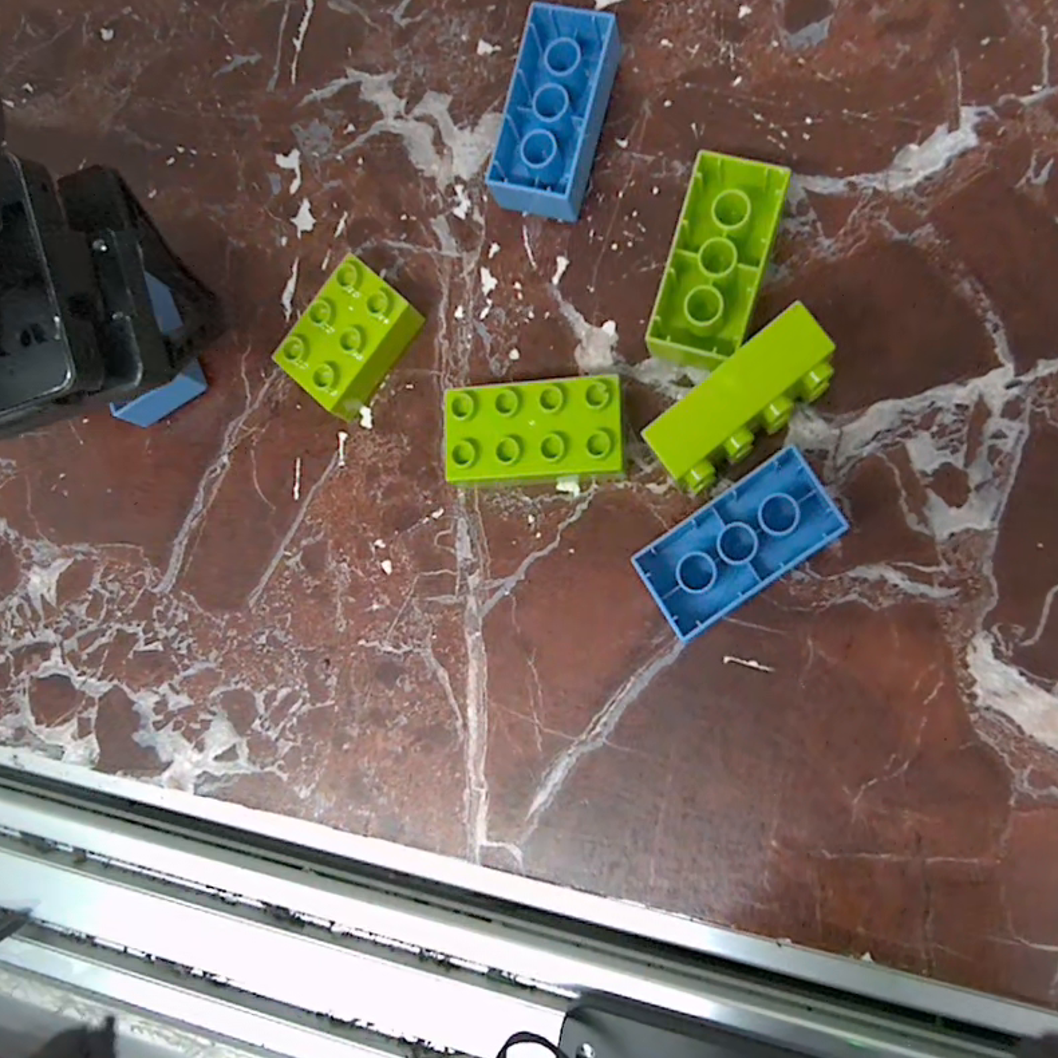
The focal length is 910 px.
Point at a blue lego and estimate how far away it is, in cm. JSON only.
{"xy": [773, 521], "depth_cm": 30.1}
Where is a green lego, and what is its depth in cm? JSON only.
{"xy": [773, 375], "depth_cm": 29.0}
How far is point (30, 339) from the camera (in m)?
0.268
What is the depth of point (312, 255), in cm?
36.2
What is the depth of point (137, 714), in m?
0.363
